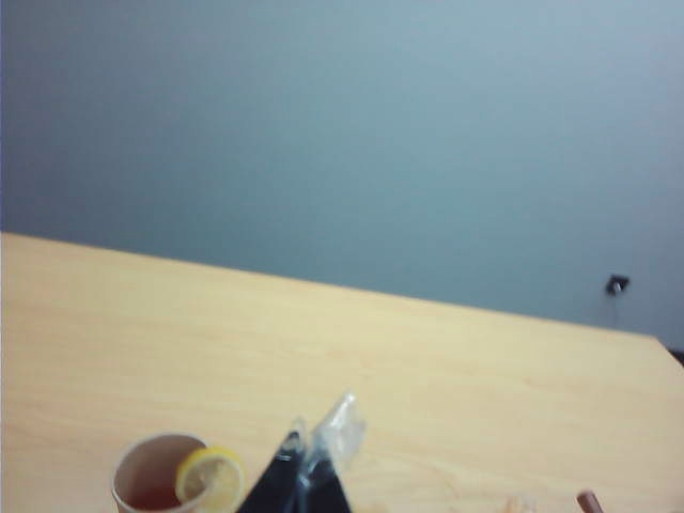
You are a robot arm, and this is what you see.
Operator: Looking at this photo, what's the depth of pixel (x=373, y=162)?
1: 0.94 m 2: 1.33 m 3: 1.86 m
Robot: 2
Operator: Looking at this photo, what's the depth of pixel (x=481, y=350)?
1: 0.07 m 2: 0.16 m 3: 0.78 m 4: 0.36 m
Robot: 3
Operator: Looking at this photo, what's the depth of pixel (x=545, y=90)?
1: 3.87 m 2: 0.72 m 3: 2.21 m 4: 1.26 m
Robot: 4
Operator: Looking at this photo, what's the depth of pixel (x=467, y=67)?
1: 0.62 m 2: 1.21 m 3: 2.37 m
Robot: 2
